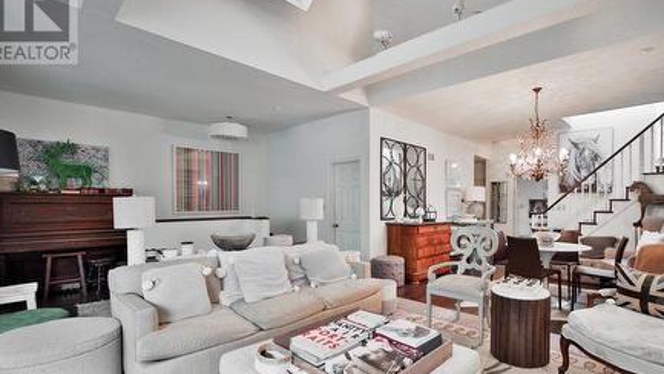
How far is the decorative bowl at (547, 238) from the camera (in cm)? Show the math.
Opposite edges: (533, 235), (559, 235)
Actual size ≈ 33.6 cm
Size in pixels = 559 − 533 = 26 px
Focal length ≈ 320 px
Distance from the camera = focal length × actual size / size in pixels = 320 × 33.6 / 26 = 413.5 cm
